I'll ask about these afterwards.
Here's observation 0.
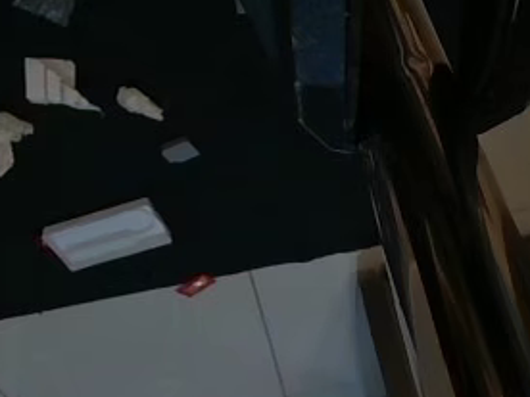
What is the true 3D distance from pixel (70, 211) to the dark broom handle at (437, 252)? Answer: That's roughly 39.5 in.
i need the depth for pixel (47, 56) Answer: It's roughly 34.1 in from the lens.
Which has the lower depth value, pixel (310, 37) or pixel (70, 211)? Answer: That's pixel (310, 37).
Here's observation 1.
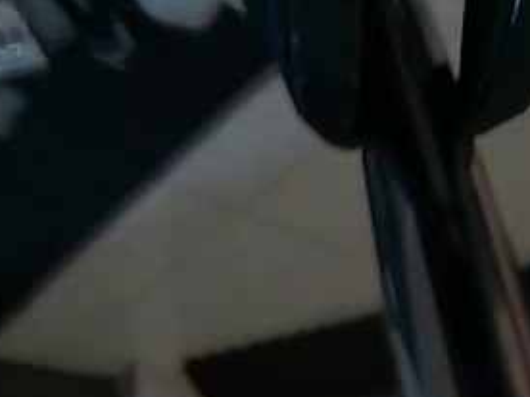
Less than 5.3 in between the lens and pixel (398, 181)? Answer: yes
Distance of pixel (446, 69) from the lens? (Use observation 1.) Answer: I'd estimate 4.0 in.
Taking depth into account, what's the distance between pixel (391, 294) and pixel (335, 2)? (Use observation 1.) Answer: Looks like 1.4 in.
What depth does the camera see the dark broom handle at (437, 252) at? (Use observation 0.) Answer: Depth: 3.4 in.
